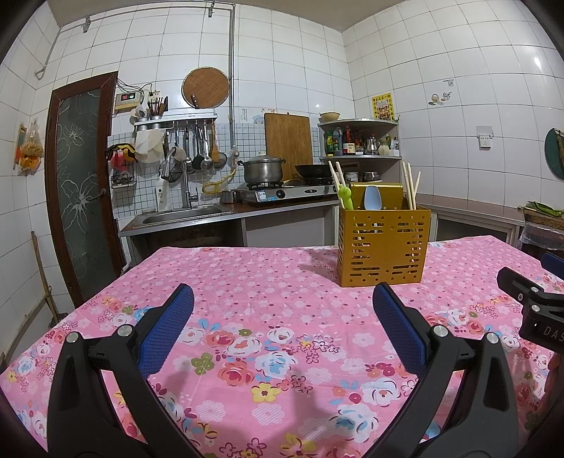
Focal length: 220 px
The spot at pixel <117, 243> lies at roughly 123.1 centimeters from the camera.
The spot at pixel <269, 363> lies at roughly 19.0 centimeters from the camera.
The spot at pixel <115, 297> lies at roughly 28.3 centimeters from the camera.
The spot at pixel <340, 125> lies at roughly 173.0 centimeters from the camera.
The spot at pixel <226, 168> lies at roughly 152.0 centimeters from the camera.
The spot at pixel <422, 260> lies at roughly 31.3 centimeters from the camera.
